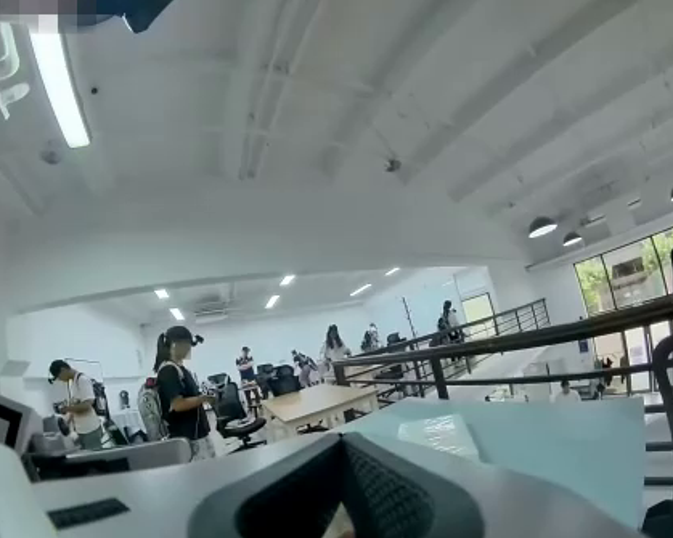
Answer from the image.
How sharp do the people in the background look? They look rather soft and blurry, with little fine detail.
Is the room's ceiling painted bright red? No, it isn't.
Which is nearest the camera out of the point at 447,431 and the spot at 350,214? the point at 447,431
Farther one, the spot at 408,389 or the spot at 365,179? the spot at 365,179
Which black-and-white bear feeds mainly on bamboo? The giant panda.
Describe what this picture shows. A wide-angle, tilted view of a bright indoor workspace with several people standing around, tables, office chairs, dark railings and a dark gripper-like object in the foreground.
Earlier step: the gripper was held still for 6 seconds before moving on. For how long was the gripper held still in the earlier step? It was held still for 6 seconds.
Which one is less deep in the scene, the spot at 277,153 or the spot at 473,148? the spot at 277,153
